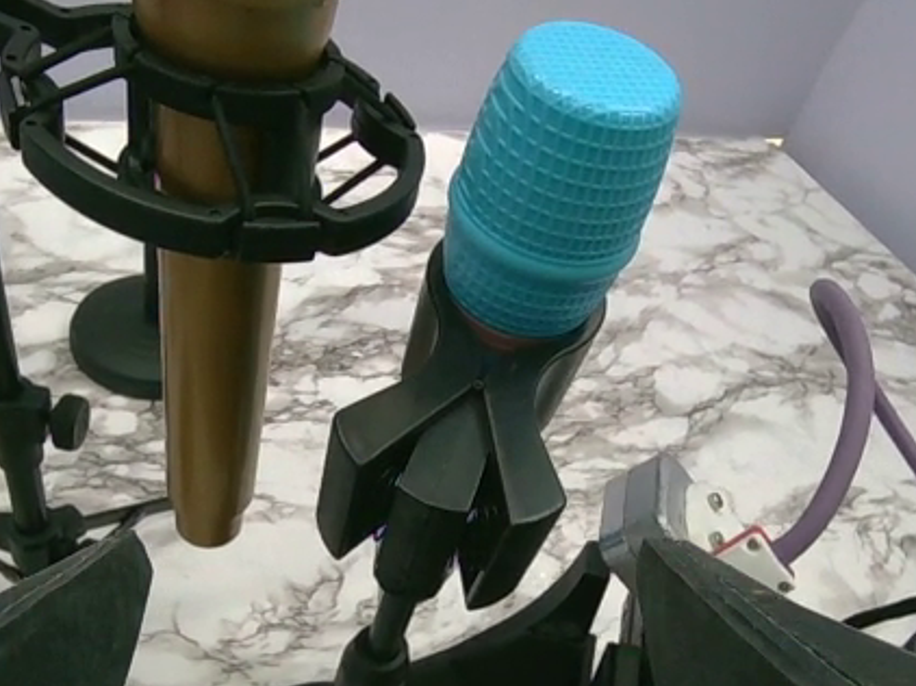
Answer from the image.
From the fingertips, how far forward (along the gripper axis) is the pole at (385, 639)?
around 50mm
By how much, and which way, is the pole at (385, 639) off to the side of the gripper?
left: 9mm
